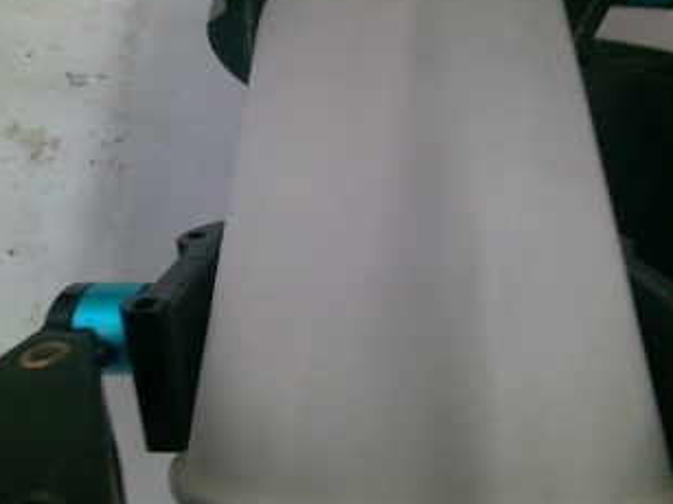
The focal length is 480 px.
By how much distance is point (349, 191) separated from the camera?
0.066m

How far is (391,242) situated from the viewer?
6.4 cm

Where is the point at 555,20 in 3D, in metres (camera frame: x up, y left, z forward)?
(0.036, -0.034, 0.072)

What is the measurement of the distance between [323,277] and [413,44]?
0.116 feet

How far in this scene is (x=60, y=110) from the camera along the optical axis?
19.5 cm

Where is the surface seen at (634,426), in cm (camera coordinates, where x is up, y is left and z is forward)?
(-2.3, -3.9, 6.1)

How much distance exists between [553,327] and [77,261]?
7.24 inches

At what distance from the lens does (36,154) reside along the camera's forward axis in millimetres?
193

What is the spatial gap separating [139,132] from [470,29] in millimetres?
164

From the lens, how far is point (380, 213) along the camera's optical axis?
0.212 feet

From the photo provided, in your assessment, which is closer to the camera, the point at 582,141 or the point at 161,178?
the point at 582,141

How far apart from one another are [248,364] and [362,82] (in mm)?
43

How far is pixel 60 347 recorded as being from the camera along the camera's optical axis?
0.073 m

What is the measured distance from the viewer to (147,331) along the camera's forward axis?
0.072 m

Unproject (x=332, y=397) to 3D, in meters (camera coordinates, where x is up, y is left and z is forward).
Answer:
(-0.018, 0.000, 0.061)

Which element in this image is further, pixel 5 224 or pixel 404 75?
pixel 5 224

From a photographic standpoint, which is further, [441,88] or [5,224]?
[5,224]

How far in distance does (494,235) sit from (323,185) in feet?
0.080

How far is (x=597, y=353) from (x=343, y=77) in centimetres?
5.2

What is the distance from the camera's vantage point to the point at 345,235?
65mm

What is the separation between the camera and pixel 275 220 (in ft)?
0.227
